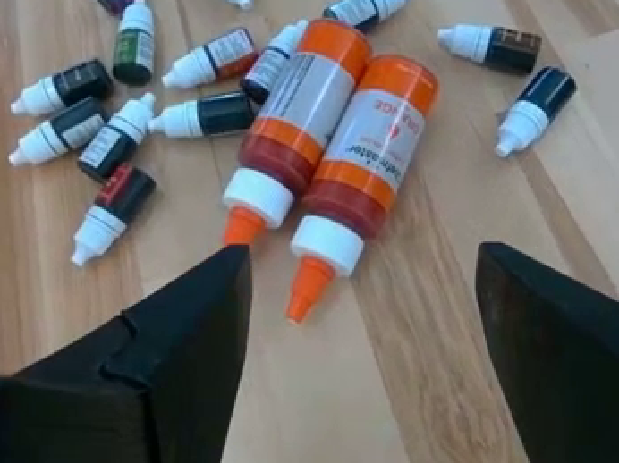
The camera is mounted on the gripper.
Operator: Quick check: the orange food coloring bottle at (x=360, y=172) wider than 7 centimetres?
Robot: no
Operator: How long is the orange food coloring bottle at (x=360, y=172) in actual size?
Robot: about 12.0 centimetres
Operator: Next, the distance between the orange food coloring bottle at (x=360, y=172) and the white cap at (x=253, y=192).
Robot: about 4.4 centimetres
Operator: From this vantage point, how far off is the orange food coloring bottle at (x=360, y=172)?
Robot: about 23.2 centimetres
